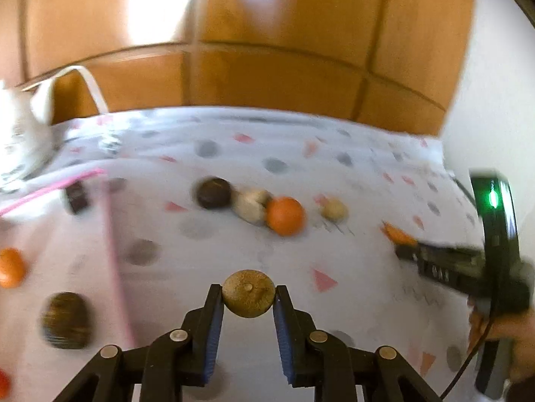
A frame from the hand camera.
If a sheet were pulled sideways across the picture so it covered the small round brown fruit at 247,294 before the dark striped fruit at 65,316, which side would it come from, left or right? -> right
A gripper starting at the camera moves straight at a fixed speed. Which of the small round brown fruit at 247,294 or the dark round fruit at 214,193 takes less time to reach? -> the small round brown fruit
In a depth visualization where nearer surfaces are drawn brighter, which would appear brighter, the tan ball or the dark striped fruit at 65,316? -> the dark striped fruit
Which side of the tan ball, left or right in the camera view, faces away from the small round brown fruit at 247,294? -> right
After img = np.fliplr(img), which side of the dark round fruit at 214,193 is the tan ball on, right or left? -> left
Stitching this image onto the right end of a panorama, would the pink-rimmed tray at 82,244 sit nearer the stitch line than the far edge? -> yes
